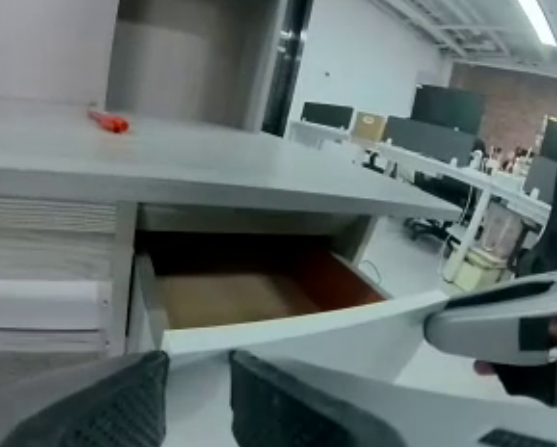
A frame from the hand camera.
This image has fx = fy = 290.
larger camera distance pixel (336, 131) or pixel (286, 89): pixel (286, 89)
camera range to pixel (293, 26) (metres): 3.2
farther of pixel (365, 62) and pixel (47, 237): pixel (365, 62)
measured depth of pixel (442, 95) (metres): 2.2
direct distance pixel (365, 62)–pixel (293, 26) (metres): 1.2
